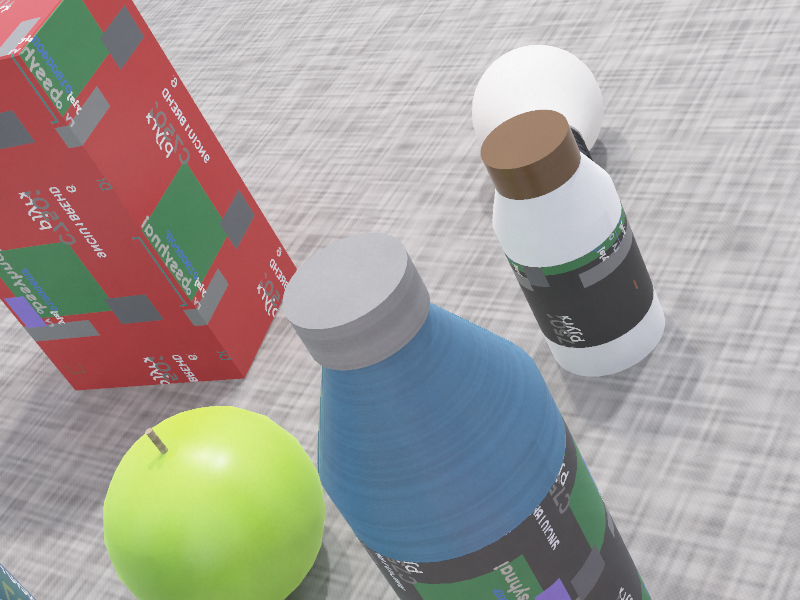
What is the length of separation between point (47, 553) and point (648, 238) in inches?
10.46

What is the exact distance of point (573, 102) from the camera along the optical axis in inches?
20.34

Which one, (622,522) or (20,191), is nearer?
(622,522)

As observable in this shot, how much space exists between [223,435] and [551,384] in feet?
0.401

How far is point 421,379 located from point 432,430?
12 millimetres

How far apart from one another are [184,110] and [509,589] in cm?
27.9

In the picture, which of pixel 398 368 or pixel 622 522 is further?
pixel 622 522

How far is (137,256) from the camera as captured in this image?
499mm

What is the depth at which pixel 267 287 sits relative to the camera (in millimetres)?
558

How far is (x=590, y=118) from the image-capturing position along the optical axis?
0.523 metres

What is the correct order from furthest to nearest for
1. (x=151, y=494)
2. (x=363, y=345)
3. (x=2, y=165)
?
1. (x=2, y=165)
2. (x=151, y=494)
3. (x=363, y=345)

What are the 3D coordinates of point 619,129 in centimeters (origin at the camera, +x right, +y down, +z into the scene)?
(9.5, -7.4, 55.9)

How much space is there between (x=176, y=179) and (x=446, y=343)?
0.249m

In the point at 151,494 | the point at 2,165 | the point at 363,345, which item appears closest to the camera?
the point at 363,345

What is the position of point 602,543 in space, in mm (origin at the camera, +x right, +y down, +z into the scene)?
(51, 61, 324)

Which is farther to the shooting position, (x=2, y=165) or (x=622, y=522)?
(x=2, y=165)

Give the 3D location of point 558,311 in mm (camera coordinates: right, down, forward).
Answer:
(54, 4, 438)

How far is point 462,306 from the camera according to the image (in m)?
0.515

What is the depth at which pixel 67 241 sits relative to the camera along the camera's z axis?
50.5 centimetres

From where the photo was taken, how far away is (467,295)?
51.9 centimetres

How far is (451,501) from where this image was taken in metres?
0.287

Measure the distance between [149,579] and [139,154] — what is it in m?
0.168

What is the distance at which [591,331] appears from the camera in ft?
1.448
